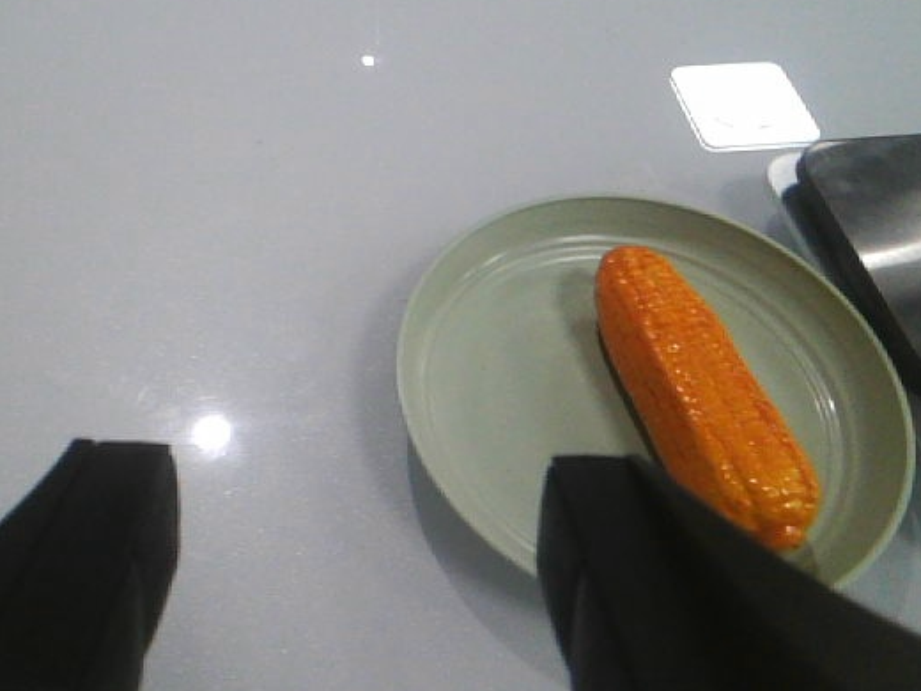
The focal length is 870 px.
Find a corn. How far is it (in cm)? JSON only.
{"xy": [721, 438], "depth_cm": 30.7}
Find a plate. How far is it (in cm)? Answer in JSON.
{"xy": [503, 381], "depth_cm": 36.2}
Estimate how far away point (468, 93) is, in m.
0.490
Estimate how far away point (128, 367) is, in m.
0.370
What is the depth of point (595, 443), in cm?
34.7
